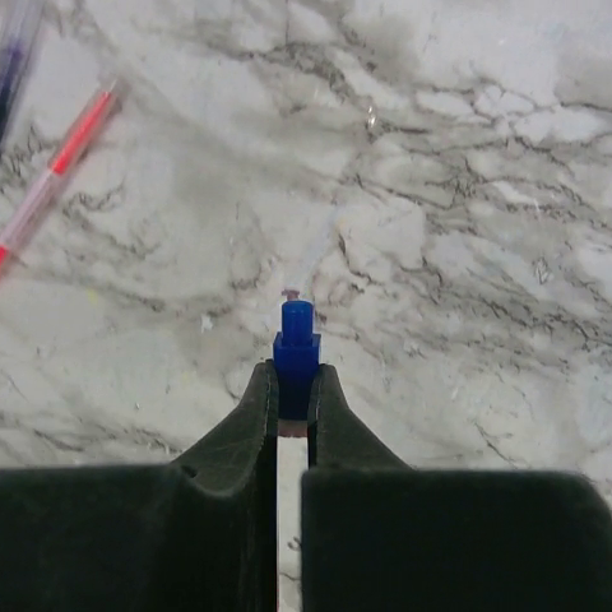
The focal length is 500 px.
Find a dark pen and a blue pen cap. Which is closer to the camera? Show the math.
Dark pen: pixel (18, 35), depth ≈ 22.8 cm
Blue pen cap: pixel (296, 349), depth ≈ 13.7 cm
Compare the depths: 13.7 < 22.8
Answer: blue pen cap
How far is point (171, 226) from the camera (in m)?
0.241
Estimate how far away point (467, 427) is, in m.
0.246
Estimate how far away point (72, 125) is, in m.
0.231
